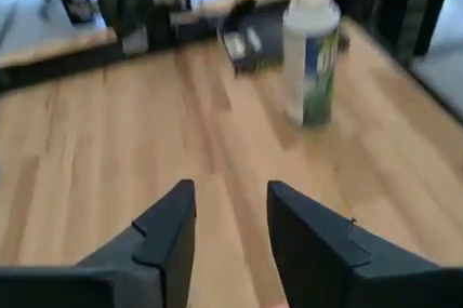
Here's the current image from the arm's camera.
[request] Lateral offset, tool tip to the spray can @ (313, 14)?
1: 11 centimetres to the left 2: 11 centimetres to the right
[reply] 2
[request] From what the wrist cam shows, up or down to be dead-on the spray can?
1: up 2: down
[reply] 1
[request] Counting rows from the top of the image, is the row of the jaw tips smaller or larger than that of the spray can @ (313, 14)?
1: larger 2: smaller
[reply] 1
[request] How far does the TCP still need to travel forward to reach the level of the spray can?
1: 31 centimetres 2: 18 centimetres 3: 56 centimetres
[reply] 1
